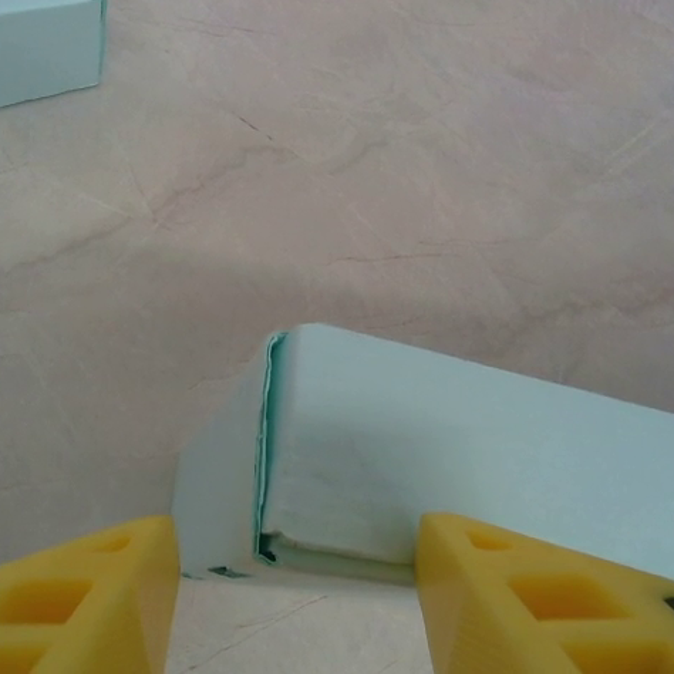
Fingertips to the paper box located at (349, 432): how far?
2.1 cm
